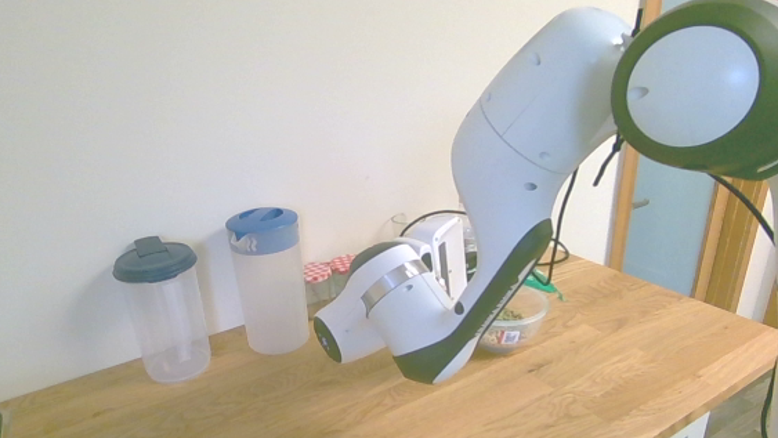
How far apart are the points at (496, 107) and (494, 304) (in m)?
0.20
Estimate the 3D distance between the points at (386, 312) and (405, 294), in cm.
3.1
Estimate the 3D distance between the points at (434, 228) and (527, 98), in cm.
34.5
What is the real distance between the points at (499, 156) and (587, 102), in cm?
8.0
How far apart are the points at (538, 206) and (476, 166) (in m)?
0.07
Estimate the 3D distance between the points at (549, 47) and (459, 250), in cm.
40.8
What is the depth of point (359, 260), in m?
0.67
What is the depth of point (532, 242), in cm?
50.5
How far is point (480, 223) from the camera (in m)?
0.51
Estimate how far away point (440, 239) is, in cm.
76.5
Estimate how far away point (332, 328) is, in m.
0.68
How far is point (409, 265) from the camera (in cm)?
64.6
